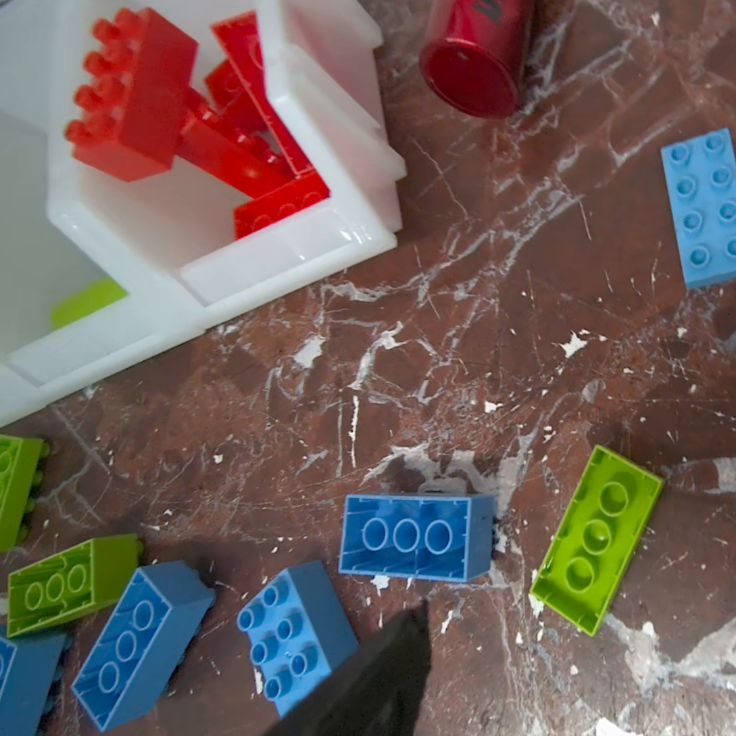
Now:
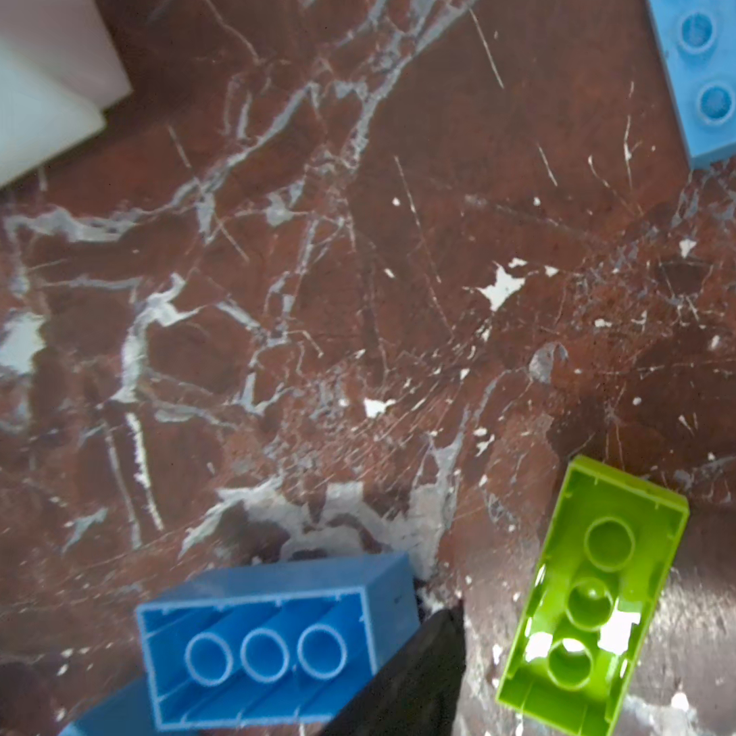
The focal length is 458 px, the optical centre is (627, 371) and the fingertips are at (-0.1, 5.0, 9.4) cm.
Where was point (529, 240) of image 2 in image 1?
[592, 320]
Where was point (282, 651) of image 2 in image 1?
[416, 534]
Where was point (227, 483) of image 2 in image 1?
[397, 443]
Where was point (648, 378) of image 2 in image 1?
[651, 406]
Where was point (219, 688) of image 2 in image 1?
[377, 553]
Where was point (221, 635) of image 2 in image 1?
[385, 520]
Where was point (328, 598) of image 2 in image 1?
[449, 502]
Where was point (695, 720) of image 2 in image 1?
[657, 645]
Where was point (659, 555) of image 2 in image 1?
[642, 509]
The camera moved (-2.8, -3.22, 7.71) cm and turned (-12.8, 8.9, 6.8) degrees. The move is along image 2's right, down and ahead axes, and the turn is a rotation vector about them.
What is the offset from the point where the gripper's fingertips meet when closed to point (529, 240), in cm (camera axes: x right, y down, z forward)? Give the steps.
Same point in image 1: (592, 320)
Lens distortion: small
Without the rotation = (592, 320) rotated by (12.8, -8.9, -6.8) degrees = (502, 219)
Parallax in x = 502 - 529 = -27 px
Pixels from centre = 502 - 627 = -125 px
Depth = (focal length * move right - pixels from centre * move ahead) / parallax = (458 * (-2.8) - (-125) * 7.71) / (-27) = (-1282.4 - (-963.75)) / (-27) = -318.65 / (-27) = 11.8 cm
Right of the camera: about -2.5 cm
Down from the camera: about -3.1 cm
From the fingertips = (right, down, depth) - fingertips = (-2.5, -3.1, 11.8) - (-0.1, 5.0, 9.4) = (-2.4, -8.1, 2.4) cm
Between the fingers? no
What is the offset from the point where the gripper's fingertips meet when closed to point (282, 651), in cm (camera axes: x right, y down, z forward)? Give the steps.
Same point in image 1: (416, 534)
Lens distortion: small
Without the rotation = (416, 534) rotated by (12.8, -8.9, -6.8) degrees = (355, 462)
Parallax in y = 462 - 651 = -189 px
Pixels from centre = 462 - 371 = 91 px
Depth = (focal length * move down - pixels from centre * move ahead) / parallax = (458 * (-3.22) - 91 * 7.71) / (-189) = (-1474.76 - 701.61) / (-189) = -2176.37 / (-189) = 11.5 cm
Right of the camera: about -8.7 cm
Down from the camera: about 6.6 cm
From the fingertips = (right, down, depth) - fingertips = (-8.7, 6.6, 11.5) - (-0.1, 5.0, 9.4) = (-8.6, 1.6, 2.1) cm
Between the fingers? no
